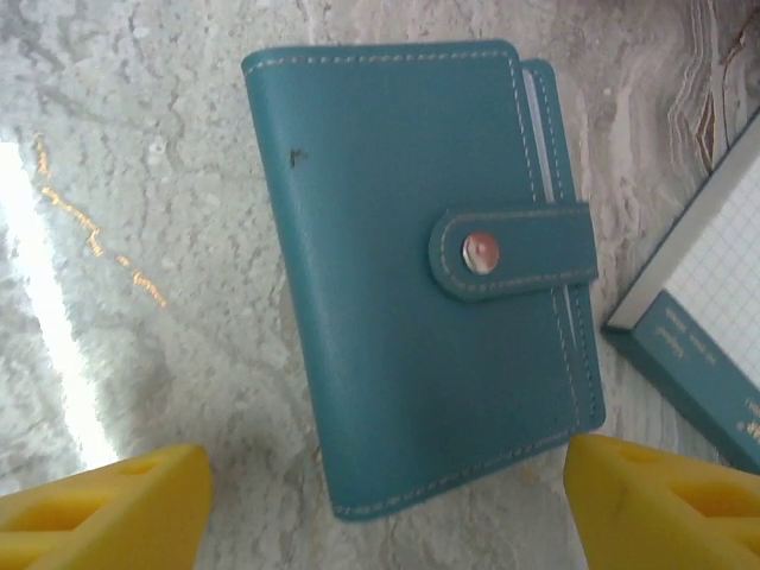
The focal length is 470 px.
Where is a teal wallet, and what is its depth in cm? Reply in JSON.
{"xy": [416, 273], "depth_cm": 10.8}
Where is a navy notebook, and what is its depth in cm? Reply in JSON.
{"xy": [701, 356], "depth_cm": 13.0}
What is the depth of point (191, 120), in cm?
11.0
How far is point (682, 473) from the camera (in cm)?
7.2
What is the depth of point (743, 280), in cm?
13.5
